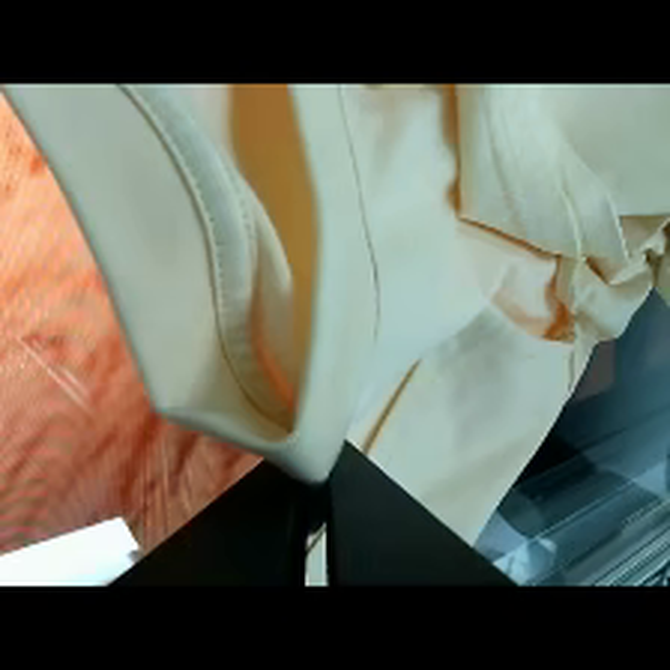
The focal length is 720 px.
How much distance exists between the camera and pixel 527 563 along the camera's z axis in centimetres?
44.0

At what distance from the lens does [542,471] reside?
0.430m

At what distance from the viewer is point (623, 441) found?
1.592ft

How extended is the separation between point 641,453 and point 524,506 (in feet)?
0.449

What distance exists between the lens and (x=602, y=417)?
0.452 metres

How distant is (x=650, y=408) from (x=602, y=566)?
0.127m

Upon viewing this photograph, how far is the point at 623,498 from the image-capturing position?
505 mm

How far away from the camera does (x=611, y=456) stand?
1.578 feet

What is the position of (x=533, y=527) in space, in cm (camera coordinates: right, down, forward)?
(13.5, 11.1, 43.8)

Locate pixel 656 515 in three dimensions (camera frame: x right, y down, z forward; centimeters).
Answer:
(27.1, 13.4, 56.7)

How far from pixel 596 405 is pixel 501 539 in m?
0.103

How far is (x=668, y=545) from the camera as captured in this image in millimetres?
587

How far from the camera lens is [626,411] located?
47.3 centimetres

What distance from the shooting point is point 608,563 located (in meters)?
0.538

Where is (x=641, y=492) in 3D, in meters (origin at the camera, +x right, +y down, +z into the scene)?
(0.240, 0.106, 0.524)

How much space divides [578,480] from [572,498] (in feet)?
0.040

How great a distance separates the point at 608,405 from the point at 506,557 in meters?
0.116
